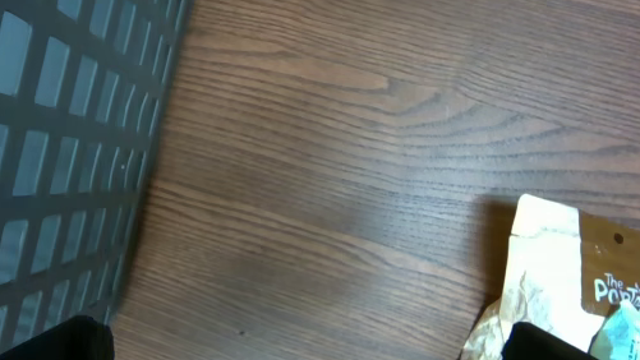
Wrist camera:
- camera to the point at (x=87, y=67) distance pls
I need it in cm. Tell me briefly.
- The point at (x=87, y=67) is at a depth of 18.6 cm.
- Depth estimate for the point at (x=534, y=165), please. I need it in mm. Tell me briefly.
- The depth of the point at (x=534, y=165) is 311 mm.
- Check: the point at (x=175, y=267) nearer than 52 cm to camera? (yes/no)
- yes
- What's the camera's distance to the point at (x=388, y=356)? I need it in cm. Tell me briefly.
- In this image, the depth of the point at (x=388, y=356) is roughly 31.2 cm.
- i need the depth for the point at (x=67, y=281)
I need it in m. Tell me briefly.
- From where the picture was taken, the point at (x=67, y=281) is about 0.208 m away.
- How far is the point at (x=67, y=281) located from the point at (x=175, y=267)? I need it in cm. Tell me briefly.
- The distance of the point at (x=67, y=281) from the point at (x=175, y=267) is about 11.2 cm.
